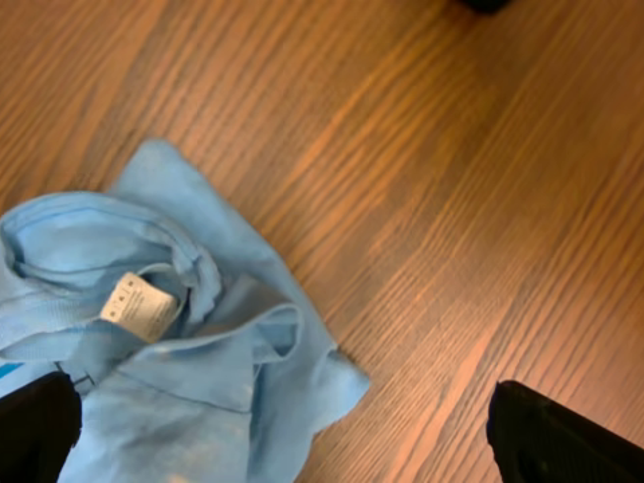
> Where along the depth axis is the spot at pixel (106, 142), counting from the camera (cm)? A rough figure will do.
about 24 centimeters
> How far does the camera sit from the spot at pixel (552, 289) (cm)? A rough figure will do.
about 30 centimeters
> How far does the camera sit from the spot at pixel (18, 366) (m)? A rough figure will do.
about 0.21 meters
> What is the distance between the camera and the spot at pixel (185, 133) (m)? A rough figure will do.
about 0.25 meters
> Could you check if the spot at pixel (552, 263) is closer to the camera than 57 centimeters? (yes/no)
yes
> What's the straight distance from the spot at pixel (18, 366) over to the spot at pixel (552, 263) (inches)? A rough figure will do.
about 13 inches
